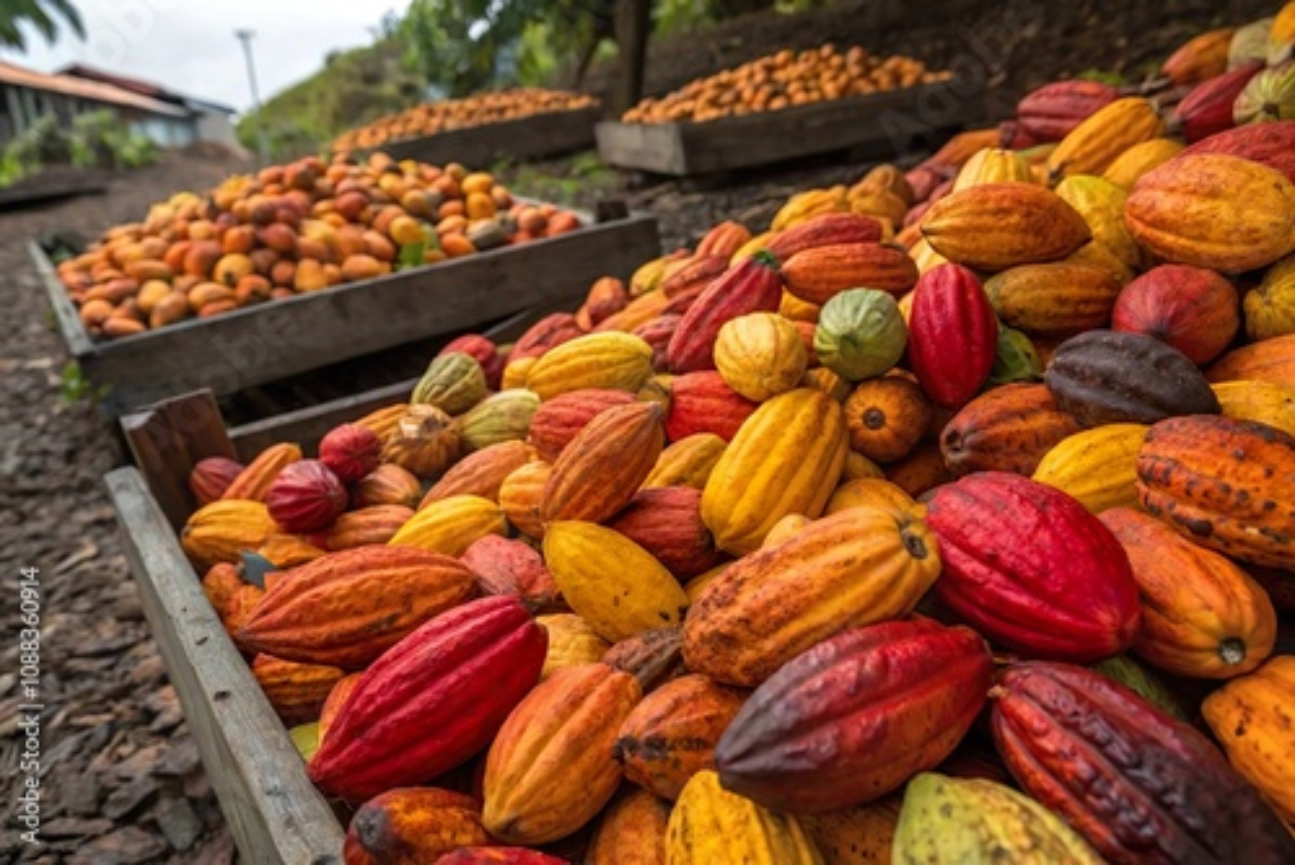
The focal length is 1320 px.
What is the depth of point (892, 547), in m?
1.01
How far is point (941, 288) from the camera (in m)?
1.23
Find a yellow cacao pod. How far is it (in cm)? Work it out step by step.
Pixel: (775, 467)
Edges: (716, 545), (832, 400)
Apparent size = √((832 - 716)² + (545 - 400)²) = 186 px
True size ≈ 16.5 cm
Depth = focal length × true size / apparent size = 1320 × 16.5 / 186 = 117.1 cm
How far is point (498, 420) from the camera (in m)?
1.44
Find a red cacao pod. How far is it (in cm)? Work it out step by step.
Pixel: (855, 716)
Edges: (721, 780), (988, 653)
Apparent size = √((988 - 721)² + (780 - 653)²) = 296 px
True size ≈ 21.5 cm
Depth = focal length × true size / apparent size = 1320 × 21.5 / 296 = 95.9 cm
